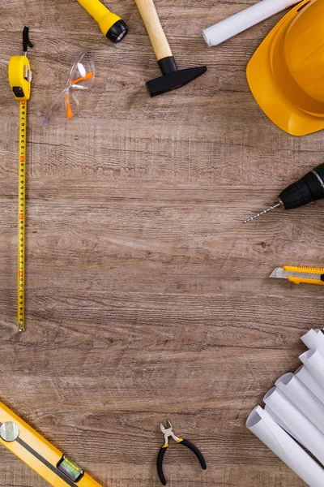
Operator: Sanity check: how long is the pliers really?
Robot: ~0.11 m
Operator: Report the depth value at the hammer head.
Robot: ~1.23 m
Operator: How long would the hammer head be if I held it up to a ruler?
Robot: ~0.11 m
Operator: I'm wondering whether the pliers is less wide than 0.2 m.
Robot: yep
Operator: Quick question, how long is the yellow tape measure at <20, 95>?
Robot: ~0.52 m
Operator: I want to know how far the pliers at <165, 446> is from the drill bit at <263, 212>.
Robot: ~0.45 m
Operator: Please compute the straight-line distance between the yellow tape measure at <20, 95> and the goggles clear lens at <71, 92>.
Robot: ~0.09 m
